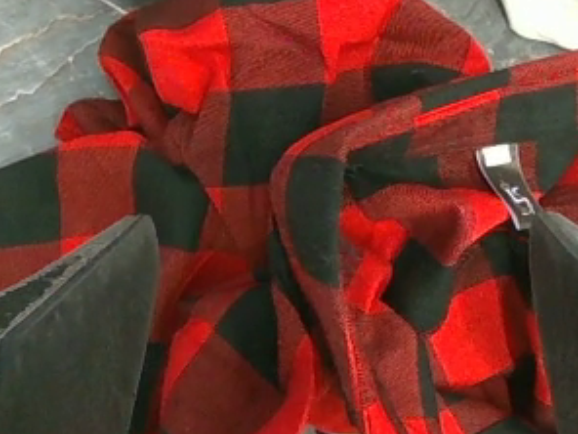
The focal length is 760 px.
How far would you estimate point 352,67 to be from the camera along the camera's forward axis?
0.309 metres

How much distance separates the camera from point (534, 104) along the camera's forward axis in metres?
0.277

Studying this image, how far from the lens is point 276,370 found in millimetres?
289

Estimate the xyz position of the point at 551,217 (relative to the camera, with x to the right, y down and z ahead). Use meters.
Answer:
(0.049, 0.000, 0.139)

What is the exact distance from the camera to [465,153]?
0.281 m

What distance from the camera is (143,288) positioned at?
0.474 ft

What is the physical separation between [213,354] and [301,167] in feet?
0.257

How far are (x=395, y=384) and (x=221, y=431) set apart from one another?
61mm

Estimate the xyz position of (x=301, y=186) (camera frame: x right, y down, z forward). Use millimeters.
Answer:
(4, -10, 254)

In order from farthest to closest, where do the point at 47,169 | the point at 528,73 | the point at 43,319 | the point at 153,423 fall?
the point at 47,169
the point at 153,423
the point at 528,73
the point at 43,319

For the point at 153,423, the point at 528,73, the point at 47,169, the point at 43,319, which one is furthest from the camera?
the point at 47,169

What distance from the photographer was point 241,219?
307mm

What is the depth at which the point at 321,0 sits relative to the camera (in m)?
0.292

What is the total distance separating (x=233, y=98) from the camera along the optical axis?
0.295 m

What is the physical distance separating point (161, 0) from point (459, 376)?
202mm

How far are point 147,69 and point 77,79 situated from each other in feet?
0.207

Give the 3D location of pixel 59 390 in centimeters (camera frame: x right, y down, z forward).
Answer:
(-3.0, 2.2, 10.5)

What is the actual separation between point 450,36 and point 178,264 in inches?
5.73

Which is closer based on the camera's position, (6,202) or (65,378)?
(65,378)

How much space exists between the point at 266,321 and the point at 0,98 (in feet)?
0.553

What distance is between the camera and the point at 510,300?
33.5 centimetres

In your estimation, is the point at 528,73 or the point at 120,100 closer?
the point at 528,73

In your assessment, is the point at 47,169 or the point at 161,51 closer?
the point at 161,51
